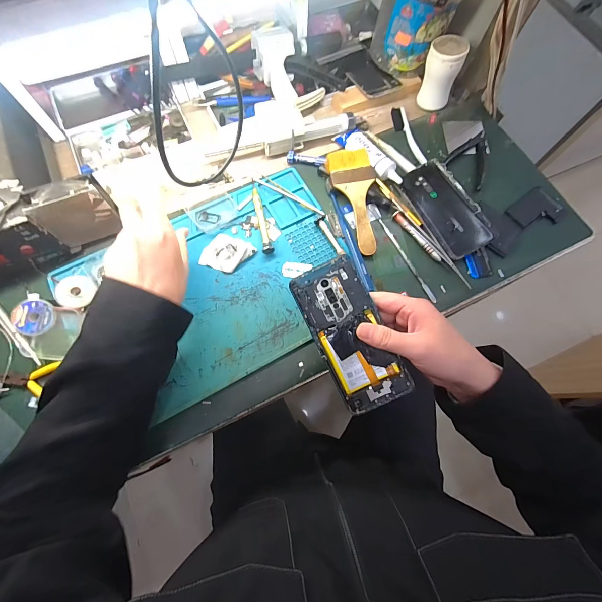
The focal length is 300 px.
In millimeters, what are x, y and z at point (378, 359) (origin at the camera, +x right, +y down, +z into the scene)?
(80, 62, 316)

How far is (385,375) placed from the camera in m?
0.314

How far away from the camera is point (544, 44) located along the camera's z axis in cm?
90.5

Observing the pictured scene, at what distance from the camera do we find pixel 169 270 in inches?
12.07

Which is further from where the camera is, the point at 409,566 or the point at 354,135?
the point at 354,135

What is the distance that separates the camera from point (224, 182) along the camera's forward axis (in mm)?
467

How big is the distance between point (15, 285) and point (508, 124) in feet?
4.667

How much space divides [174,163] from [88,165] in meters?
0.131

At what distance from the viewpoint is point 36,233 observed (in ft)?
1.190

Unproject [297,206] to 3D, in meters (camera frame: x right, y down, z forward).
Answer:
(-0.006, -0.138, 0.452)

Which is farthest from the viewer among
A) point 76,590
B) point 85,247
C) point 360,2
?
point 360,2

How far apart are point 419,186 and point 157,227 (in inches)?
14.82

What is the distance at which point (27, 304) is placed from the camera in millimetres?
380

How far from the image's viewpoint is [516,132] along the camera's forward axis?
3.492 feet

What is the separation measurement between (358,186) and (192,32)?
389 mm

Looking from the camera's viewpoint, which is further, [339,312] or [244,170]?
[244,170]

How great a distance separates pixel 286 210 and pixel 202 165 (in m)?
0.151

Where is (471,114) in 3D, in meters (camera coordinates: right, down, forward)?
(0.288, -0.316, 0.523)

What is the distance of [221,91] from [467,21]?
410mm

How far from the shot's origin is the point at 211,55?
512 millimetres

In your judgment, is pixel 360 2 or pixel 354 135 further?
pixel 360 2

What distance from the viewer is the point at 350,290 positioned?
1.057 feet

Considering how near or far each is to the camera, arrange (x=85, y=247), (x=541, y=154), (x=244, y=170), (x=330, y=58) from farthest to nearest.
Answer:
1. (x=541, y=154)
2. (x=330, y=58)
3. (x=244, y=170)
4. (x=85, y=247)
